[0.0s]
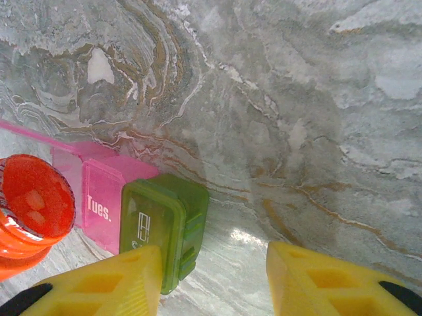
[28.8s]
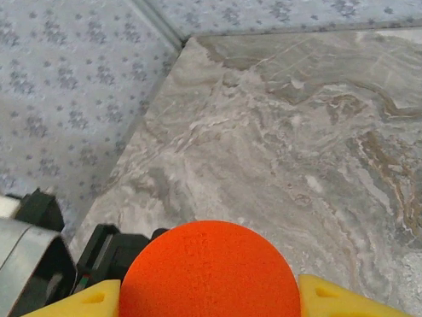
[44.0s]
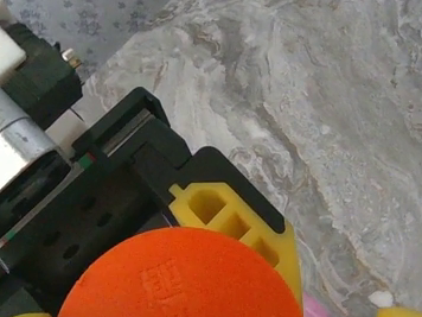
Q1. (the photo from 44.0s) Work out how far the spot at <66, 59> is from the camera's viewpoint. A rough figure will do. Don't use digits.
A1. Eleven centimetres

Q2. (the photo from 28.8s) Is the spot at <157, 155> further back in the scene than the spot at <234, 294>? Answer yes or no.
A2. Yes

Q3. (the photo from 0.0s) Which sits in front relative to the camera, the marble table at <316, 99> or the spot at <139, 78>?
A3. The marble table at <316, 99>

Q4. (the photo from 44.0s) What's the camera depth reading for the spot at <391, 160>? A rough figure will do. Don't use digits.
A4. Forty-four centimetres

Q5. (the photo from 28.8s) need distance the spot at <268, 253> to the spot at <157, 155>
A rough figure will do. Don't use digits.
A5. Fifty-nine centimetres

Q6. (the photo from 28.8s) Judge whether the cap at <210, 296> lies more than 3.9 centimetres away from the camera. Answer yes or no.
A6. Yes

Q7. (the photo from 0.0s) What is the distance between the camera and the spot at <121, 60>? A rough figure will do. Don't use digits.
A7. Twelve centimetres

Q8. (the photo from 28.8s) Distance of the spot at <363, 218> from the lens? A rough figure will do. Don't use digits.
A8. Thirty-nine centimetres

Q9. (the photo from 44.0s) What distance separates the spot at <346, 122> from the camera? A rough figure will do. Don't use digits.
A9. Forty-eight centimetres

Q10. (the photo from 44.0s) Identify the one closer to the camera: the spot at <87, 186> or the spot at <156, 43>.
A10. The spot at <87, 186>

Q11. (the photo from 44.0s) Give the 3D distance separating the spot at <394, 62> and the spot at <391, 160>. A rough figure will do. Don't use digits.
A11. Eleven centimetres

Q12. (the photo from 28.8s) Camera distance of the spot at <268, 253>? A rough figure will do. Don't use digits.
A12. Nine centimetres

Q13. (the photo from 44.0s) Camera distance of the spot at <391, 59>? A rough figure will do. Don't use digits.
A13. Forty-eight centimetres

